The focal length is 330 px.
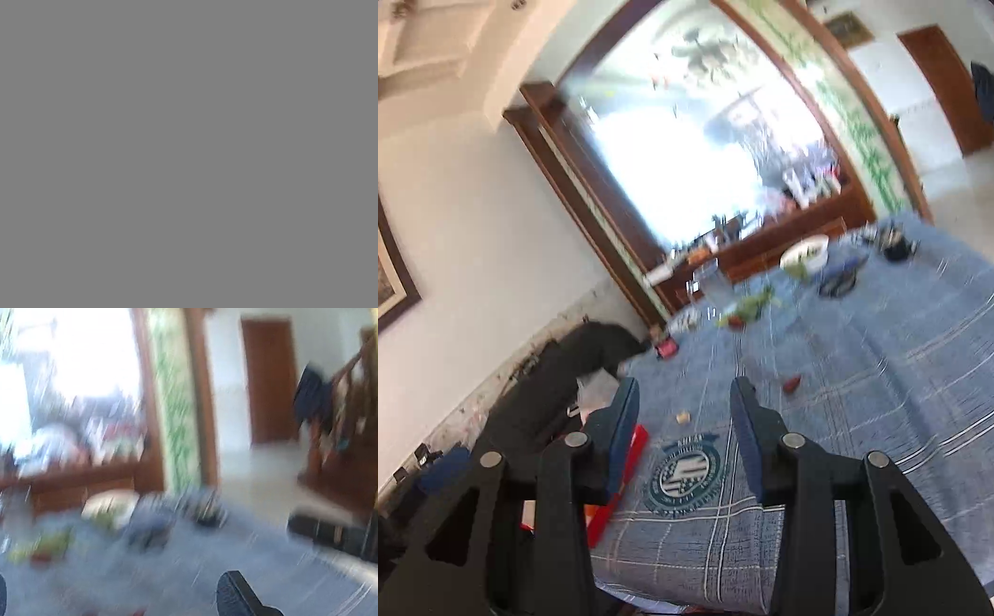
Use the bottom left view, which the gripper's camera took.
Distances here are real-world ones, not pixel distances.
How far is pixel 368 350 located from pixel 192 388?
2.663 metres

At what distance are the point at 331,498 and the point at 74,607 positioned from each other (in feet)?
9.379

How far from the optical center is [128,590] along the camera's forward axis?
589mm

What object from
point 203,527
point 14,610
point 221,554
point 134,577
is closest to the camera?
point 14,610

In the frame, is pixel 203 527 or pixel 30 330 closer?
pixel 203 527

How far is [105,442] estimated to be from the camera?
4.559 ft

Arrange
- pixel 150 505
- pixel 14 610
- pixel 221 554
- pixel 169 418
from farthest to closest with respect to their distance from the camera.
pixel 169 418, pixel 150 505, pixel 221 554, pixel 14 610

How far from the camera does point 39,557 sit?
2.250 feet

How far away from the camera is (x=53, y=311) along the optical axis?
1.310 metres

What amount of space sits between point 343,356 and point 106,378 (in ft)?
14.855

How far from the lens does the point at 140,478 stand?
1.377 m

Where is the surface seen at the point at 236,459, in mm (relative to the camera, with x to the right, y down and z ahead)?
(645, -34, 4539)

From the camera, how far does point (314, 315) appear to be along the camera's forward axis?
180.64 inches

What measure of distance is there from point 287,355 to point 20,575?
4838mm

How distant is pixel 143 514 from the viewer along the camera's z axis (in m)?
0.956

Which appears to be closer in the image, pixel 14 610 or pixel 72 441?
pixel 14 610

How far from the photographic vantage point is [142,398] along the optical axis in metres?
1.412

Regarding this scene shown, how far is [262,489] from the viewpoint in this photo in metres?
3.409

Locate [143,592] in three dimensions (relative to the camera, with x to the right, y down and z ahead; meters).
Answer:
(-0.079, 0.239, 0.582)

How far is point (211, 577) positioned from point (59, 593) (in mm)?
297

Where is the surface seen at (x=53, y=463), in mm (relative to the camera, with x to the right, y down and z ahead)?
(-565, 3, 1324)

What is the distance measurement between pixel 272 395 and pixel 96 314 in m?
3.826
